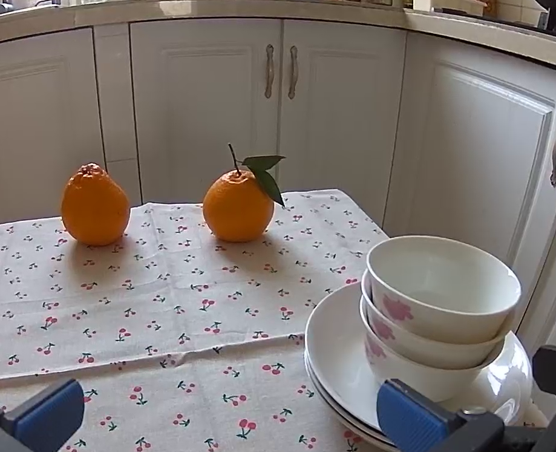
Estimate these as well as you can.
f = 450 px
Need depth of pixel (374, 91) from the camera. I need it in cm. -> I'd say 124.9 cm.
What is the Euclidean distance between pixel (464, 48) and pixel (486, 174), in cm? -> Around 31.0 cm.
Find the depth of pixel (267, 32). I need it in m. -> Approximately 1.087 m.
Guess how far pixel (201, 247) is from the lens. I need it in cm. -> 51.7 cm from the camera.
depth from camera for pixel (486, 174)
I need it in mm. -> About 980 mm from the camera.
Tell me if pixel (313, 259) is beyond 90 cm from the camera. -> no
